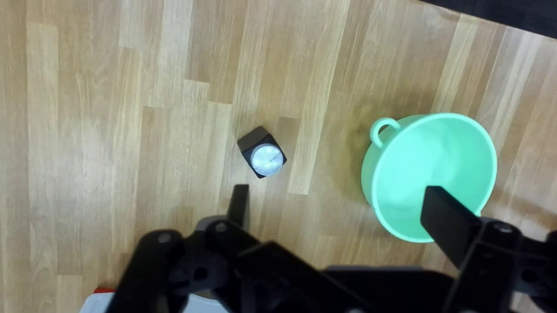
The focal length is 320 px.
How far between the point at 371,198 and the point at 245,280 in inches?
11.44

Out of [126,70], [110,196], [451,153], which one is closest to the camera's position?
[126,70]

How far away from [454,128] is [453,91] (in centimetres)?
5.8

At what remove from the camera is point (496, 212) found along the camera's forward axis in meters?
0.46

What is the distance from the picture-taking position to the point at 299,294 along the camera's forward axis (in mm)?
77

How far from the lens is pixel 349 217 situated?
1.387ft

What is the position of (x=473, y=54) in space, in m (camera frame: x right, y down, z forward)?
(0.238, -0.126, 0.391)

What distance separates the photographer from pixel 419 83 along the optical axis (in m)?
0.39

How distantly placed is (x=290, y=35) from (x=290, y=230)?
9.27 inches

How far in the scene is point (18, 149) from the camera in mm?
326

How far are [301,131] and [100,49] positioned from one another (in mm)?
227

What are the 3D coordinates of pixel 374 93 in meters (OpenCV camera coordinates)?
(0.114, -0.077, 0.382)

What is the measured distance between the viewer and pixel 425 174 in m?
0.42

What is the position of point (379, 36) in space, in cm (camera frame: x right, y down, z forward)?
(11.5, -13.9, 36.5)

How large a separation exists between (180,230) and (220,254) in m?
0.30

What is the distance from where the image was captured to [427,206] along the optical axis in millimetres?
155

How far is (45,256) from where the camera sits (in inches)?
14.15

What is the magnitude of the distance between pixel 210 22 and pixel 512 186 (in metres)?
0.46

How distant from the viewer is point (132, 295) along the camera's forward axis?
0.269 ft

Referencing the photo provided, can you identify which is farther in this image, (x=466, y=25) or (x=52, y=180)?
(x=466, y=25)

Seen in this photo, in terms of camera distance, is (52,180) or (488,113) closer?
(52,180)

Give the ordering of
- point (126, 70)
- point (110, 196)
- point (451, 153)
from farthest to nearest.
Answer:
point (451, 153), point (110, 196), point (126, 70)

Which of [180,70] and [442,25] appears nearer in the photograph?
[180,70]
